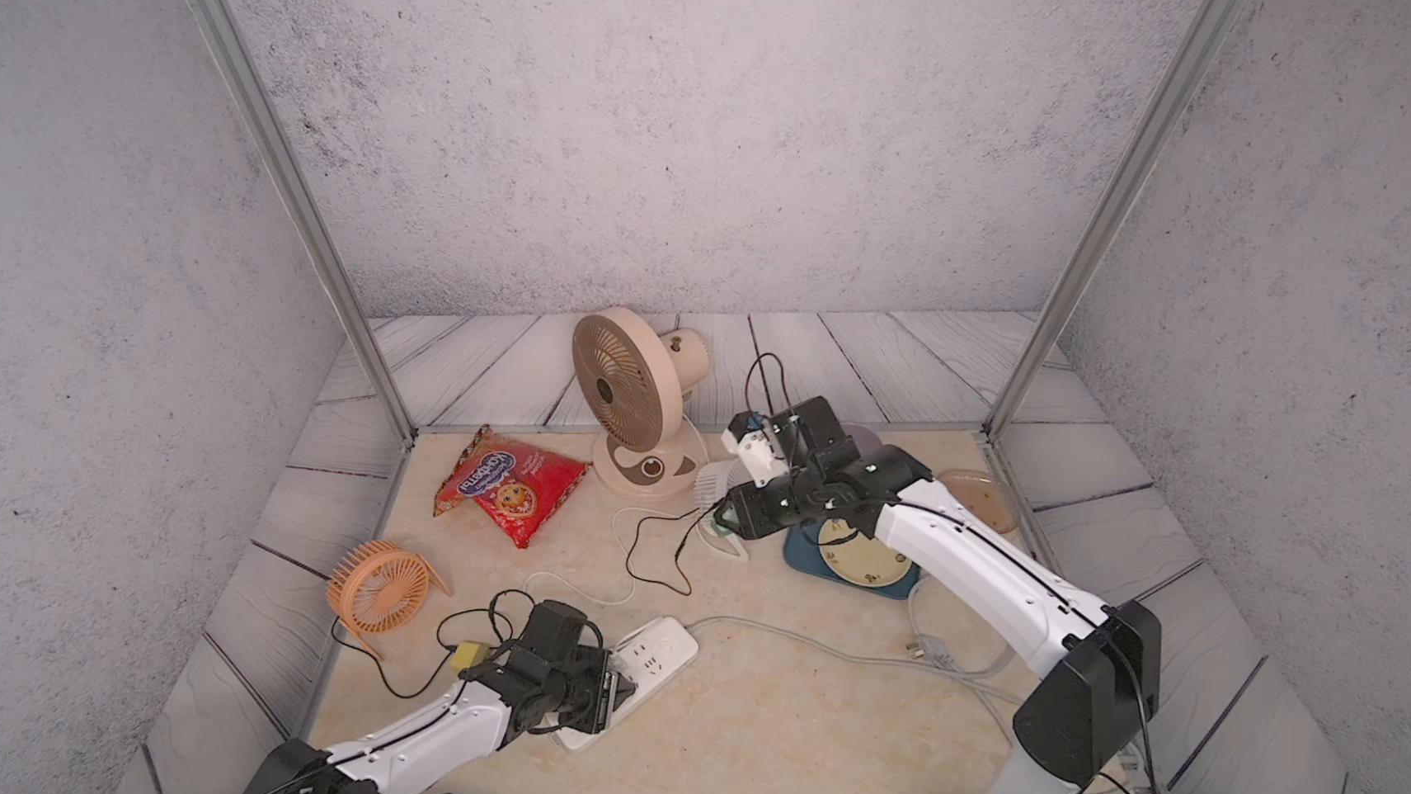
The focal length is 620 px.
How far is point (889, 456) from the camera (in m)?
0.599
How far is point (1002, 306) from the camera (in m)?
1.070
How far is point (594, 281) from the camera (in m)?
1.036
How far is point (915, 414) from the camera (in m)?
1.253
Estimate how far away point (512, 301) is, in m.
1.061
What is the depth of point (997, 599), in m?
0.491
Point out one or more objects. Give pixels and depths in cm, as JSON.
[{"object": "small orange fan", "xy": [377, 588], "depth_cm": 89.5}, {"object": "red candy bag", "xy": [520, 485], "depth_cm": 106.3}, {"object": "beige desk fan", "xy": [636, 379], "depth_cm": 92.6}]
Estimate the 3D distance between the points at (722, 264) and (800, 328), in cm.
18.8
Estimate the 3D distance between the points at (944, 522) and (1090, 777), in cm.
21.0
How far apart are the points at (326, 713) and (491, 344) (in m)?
0.643
